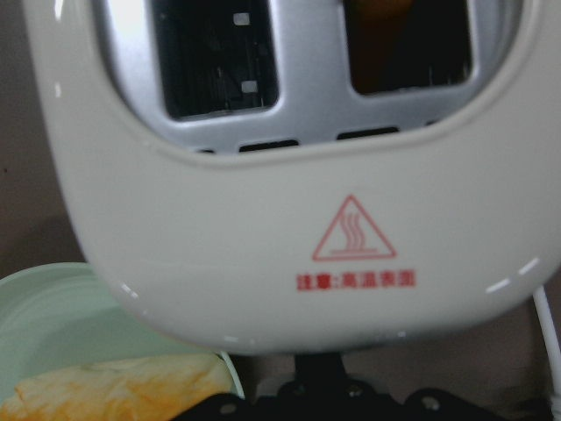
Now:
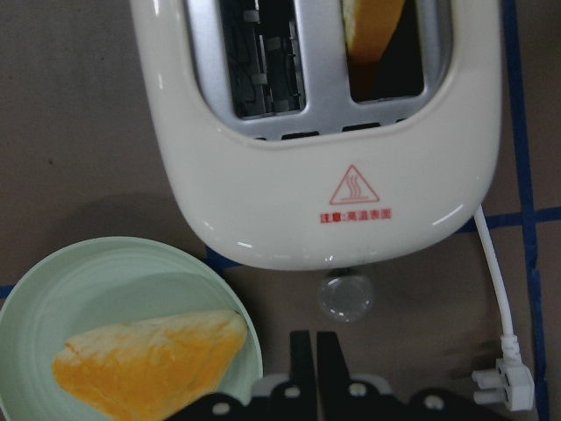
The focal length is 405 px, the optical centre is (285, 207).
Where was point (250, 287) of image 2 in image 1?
hidden
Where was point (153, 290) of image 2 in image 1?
[122, 326]
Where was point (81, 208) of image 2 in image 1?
[40, 225]
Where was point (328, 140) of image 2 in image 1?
[312, 155]
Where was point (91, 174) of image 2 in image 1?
[51, 185]
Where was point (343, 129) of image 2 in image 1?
[338, 136]
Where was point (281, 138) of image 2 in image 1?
[238, 150]
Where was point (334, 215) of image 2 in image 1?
[320, 278]
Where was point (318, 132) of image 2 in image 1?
[297, 142]
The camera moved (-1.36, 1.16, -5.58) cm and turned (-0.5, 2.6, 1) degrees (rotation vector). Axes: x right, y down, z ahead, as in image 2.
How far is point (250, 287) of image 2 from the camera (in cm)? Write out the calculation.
Match in image 1: hidden, so can't triangulate
Depth by eye: about 30.8 cm
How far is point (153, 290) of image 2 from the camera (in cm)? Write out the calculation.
Match in image 1: (122, 326)
Lens distortion: small
With the camera's turn undone = (122, 326) rotated by (0.5, -2.6, -1) degrees = (103, 327)
Parallax in x = 103 - 153 = -50 px
Pixels from centre = 103 - 285 = -182 px
Depth = (focal length * move right - pixels from centre * move ahead) / parallax = (405 * (-1.36) - (-182) * (-5.58)) / (-50) = (-550.8 - 1015.56) / (-50) = -1566.36 / (-50) = 31.3 cm
